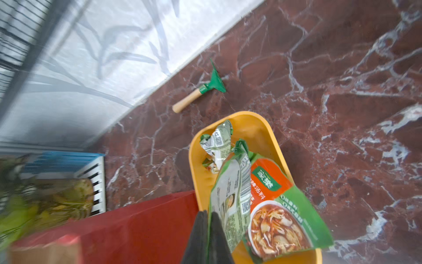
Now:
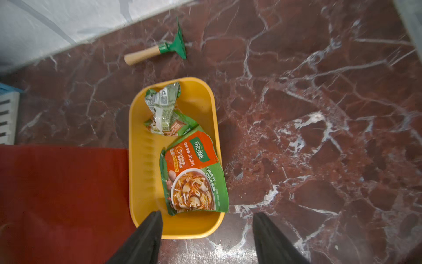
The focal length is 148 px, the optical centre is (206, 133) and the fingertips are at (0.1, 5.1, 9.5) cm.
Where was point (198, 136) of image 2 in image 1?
[259, 164]
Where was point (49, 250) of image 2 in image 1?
out of view
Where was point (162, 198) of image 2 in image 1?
[241, 245]
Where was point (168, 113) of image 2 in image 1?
[226, 153]
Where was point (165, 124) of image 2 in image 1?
[226, 164]
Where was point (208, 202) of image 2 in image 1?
[299, 238]
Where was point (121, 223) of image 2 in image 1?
out of view
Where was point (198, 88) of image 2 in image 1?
[247, 119]
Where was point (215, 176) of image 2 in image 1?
[295, 204]
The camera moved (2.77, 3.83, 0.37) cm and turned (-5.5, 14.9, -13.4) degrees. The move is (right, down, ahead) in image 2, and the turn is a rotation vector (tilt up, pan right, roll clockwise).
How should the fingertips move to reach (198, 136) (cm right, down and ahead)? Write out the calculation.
Match in image 1: (259, 164)
Lens distortion: small, but non-square pixels can throw off triangulation
Depth ≈ 25.3 cm
Right of the camera = (x − centre x) × depth ÷ focal length = (198 − 206) × 25.3 ÷ 148 = -1.4 cm
Down from the camera = (y − centre y) × depth ÷ focal length = (136 − 133) × 25.3 ÷ 148 = 0.5 cm
Offset = (right, down, depth) − fingertips = (-1.4, 0.5, 25.3) − (0.1, 5.1, 9.5) = (-1.5, -4.6, 15.8) cm
Is that point where the fingertips would close? no
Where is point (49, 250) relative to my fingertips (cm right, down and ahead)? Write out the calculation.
Match in image 1: out of view, so can't triangulate
Depth ≈ 14.5 cm
Right of the camera ≈ -15.4 cm
Down from the camera ≈ 10.7 cm
Offset = (right, down, depth) − fingertips = (-15.4, 10.7, 14.5) − (0.1, 5.1, 9.5) = (-15.5, 5.6, 5.0) cm
Is that point where the fingertips would close? no
